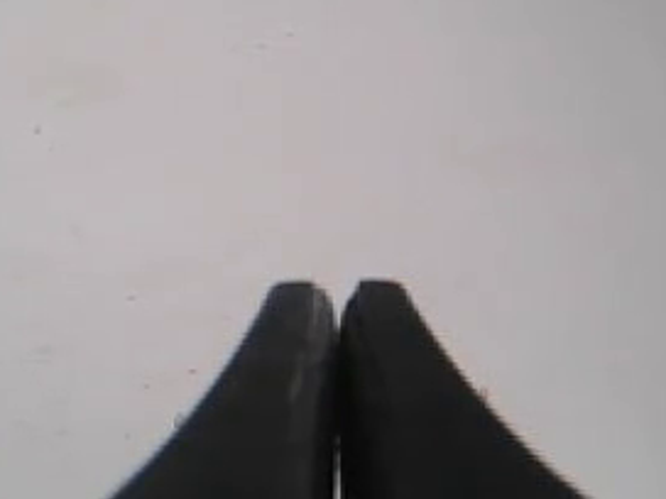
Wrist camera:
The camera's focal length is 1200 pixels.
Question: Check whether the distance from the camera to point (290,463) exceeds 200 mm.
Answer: no

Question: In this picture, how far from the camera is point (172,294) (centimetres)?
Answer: approximately 40 cm

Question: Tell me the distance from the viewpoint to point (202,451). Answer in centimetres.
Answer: approximately 9 cm

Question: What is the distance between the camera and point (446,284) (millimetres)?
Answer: approximately 404 mm

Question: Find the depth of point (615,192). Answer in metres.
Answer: approximately 0.44 m

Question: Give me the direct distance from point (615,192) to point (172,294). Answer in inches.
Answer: approximately 7 in

